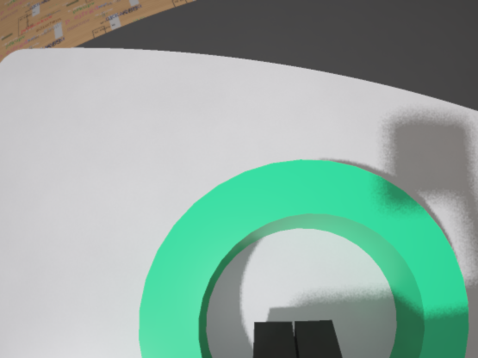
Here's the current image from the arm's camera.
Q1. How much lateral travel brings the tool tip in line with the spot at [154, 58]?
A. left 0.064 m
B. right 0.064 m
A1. A

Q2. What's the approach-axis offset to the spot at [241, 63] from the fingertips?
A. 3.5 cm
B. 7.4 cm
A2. B

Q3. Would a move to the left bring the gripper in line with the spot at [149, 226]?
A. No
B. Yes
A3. B

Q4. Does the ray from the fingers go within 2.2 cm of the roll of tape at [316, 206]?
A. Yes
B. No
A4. B

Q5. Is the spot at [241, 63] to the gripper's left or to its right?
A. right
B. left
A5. B

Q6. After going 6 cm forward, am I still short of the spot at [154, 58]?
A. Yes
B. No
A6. A

